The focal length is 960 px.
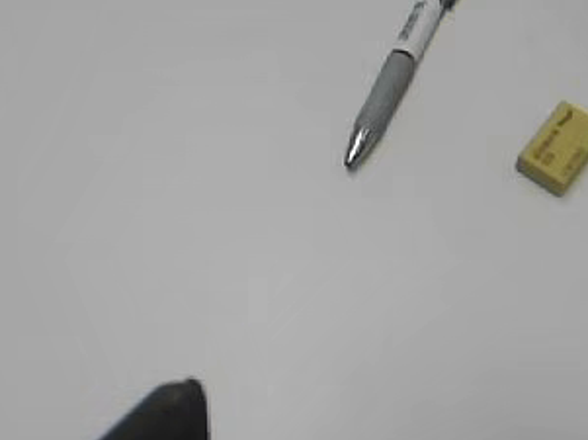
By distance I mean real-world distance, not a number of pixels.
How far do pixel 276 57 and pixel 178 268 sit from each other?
0.329 ft

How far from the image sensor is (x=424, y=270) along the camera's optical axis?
0.354m

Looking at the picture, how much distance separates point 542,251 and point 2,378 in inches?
7.78

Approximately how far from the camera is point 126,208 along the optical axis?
1.232 feet

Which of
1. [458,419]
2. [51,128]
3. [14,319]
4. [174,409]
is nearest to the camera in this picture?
[174,409]

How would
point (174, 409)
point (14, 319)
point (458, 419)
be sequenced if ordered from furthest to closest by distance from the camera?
point (14, 319) → point (458, 419) → point (174, 409)

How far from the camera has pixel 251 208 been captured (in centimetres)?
37.1

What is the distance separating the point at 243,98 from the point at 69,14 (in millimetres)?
87

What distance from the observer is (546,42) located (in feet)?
1.294

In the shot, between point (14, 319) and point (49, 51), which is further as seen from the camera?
point (49, 51)

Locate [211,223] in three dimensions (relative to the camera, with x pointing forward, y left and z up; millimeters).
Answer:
(370, 31, -1)

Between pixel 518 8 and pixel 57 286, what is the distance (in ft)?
0.716

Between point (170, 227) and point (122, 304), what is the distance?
0.111 feet

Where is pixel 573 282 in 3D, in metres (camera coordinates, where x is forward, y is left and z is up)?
(0.347, -0.103, -0.023)

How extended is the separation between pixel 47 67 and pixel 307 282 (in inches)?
5.72

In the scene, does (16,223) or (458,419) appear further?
(16,223)

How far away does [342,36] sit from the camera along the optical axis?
1.324 ft

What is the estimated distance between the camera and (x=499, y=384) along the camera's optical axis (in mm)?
333

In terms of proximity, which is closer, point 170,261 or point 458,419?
point 458,419

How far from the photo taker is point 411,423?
0.330m

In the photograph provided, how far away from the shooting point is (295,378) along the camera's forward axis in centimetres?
34.0

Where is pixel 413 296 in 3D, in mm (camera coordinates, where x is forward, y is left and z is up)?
(350, -44, -28)

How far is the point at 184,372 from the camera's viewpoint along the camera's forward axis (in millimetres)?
345
